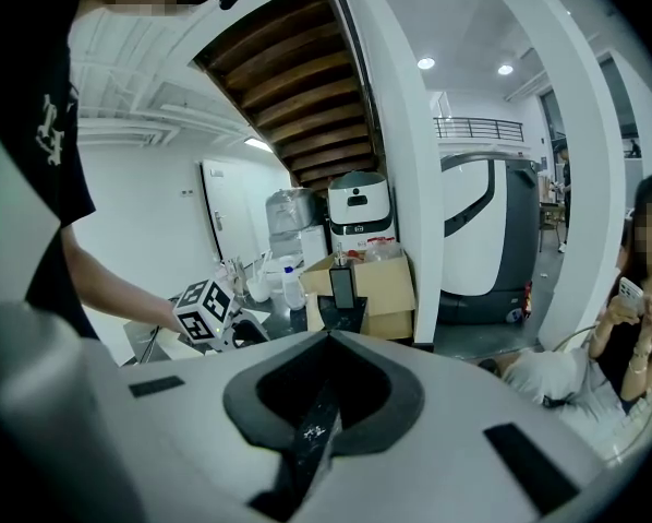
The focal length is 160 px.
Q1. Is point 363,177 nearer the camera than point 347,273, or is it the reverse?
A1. point 347,273

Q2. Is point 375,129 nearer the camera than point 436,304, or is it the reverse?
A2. point 436,304

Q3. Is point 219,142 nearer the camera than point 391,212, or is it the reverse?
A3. point 391,212

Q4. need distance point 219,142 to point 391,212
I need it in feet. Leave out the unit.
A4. 10.2

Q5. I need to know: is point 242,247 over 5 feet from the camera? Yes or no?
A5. Yes

